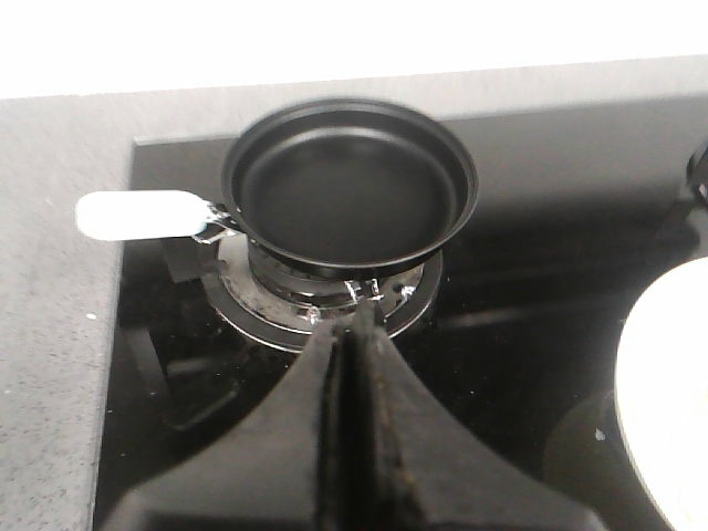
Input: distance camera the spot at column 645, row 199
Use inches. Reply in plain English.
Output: Relative to the camera, the spot at column 645, row 199 sits at a depth of 19 inches.
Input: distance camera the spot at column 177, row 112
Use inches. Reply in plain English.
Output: Relative to the camera, the spot at column 177, row 112 sits at a depth of 22 inches.
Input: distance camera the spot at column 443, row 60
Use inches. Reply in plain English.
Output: Relative to the camera, the spot at column 443, row 60 sits at a depth of 25 inches.
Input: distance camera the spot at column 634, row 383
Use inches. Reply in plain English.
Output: Relative to the camera, the spot at column 634, row 383 sits at a depth of 11 inches.
